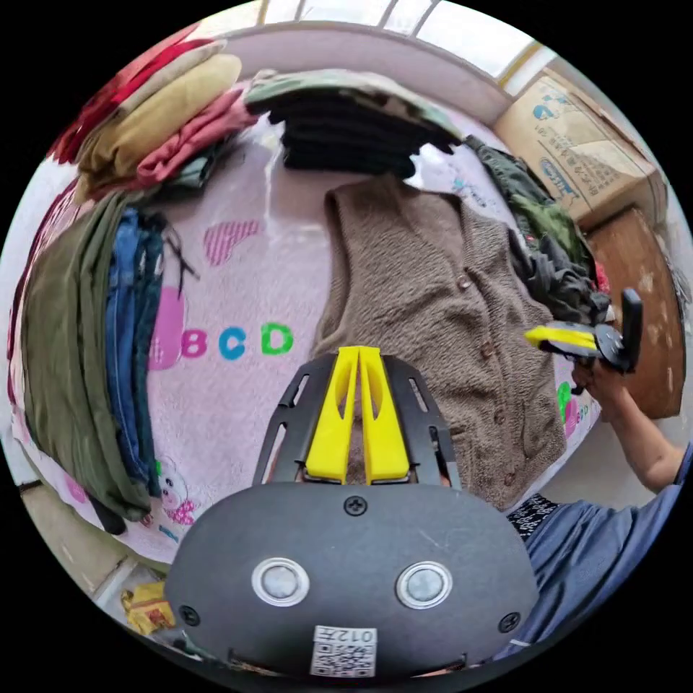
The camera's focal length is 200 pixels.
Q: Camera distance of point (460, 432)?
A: Maybe 25.0 cm.
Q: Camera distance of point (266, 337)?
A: Maybe 22.9 cm.
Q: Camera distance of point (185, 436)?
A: Maybe 19.4 cm.
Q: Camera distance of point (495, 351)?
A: Maybe 28.2 cm.
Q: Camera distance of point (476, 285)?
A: Maybe 29.0 cm.
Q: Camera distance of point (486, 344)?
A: Maybe 27.2 cm.
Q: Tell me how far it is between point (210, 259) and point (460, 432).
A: I'd say 42.9 cm.
